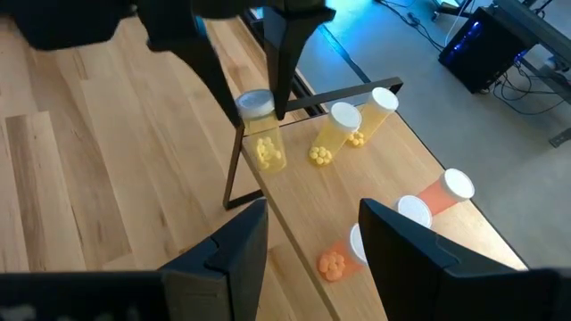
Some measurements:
1. the move from the pink bottle at (451, 191) to the yellow medicine bottle at (254, 102) in camera left/right, up/down, forward/back? Round it.
left 15 cm / up 6 cm / back 3 cm
2. Horizontally in the image, is the white cap at (343, 112) on the left or the right of the yellow medicine bottle at (254, 102)?
right
3. So the gripper opens to 1 cm. Is the white cap at (343, 112) too wide for it?
yes
4. If someone slid the pink bottle at (451, 191) over to the white cap at (343, 112), would it travel up or down in the frame?
up
5. Is the yellow medicine bottle at (254, 102) narrow enough to fit between the fingers when they open to 0.9 cm?
no
